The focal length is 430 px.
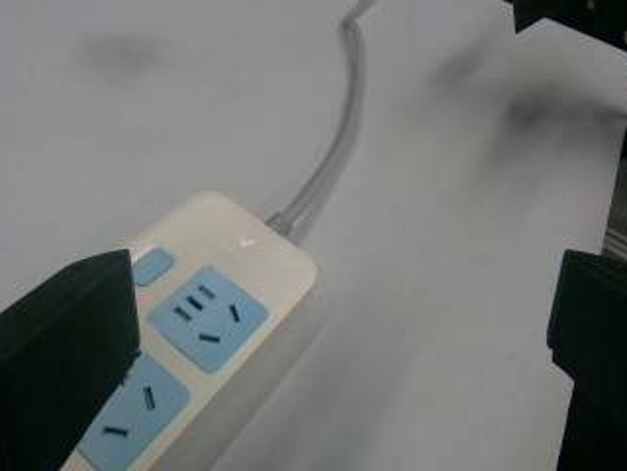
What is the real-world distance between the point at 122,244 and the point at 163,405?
9.5cm

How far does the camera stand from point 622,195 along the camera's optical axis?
4.430ft

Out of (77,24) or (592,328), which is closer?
(592,328)

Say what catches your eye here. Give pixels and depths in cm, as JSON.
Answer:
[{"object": "strip", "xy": [208, 318], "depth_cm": 16.5}]

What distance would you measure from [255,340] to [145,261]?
0.056 metres

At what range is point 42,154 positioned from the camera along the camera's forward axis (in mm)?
232

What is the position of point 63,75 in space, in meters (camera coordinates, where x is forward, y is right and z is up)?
(0.272, -0.163, 0.104)

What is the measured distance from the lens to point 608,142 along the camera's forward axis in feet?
1.152

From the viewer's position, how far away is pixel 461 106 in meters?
0.340

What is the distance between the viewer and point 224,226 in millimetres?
193

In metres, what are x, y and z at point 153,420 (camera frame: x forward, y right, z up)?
(0.140, -0.053, -0.062)

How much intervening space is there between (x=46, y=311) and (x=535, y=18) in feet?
1.146

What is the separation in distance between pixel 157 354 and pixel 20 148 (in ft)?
0.527

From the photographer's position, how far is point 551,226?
10.91 inches

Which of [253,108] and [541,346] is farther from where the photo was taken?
[253,108]

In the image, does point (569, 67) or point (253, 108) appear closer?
point (253, 108)

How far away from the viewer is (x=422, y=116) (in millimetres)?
322

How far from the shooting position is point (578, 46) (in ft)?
1.481
